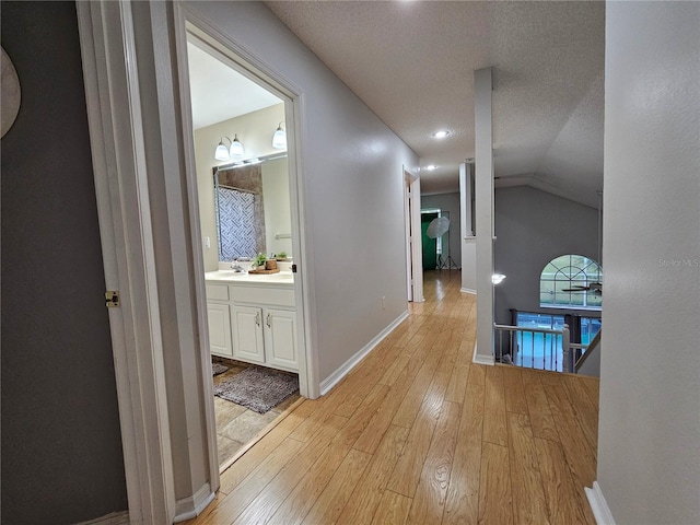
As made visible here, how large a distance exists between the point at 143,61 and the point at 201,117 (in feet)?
6.74

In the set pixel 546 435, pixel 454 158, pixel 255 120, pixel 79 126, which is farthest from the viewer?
pixel 454 158

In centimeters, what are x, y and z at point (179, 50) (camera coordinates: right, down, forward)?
(-67, -84, 112)

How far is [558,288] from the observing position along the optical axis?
8.19 meters

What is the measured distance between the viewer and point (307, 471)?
136 cm

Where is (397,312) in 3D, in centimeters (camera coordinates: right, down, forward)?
(62, 64, 366)

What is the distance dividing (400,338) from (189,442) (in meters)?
2.36

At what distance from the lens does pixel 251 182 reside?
2.94 m

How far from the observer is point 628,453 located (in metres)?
0.91

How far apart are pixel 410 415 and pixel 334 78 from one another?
8.24ft

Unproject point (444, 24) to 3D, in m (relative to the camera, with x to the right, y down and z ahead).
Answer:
(0.58, -1.46, 1.74)

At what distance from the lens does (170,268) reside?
1.09 m

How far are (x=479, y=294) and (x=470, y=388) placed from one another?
79 centimetres

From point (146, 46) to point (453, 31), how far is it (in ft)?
5.71

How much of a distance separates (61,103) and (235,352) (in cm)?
200

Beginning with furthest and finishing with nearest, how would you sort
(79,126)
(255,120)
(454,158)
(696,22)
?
(454,158) → (255,120) → (79,126) → (696,22)

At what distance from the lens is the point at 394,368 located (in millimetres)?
2434

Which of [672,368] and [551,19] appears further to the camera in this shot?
[551,19]

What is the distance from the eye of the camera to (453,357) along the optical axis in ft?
8.58

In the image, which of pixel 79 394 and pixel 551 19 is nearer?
pixel 79 394

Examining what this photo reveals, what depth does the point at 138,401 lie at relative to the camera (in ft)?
3.44

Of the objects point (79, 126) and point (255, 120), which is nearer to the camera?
point (79, 126)

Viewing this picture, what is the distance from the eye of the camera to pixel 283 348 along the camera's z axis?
7.20ft
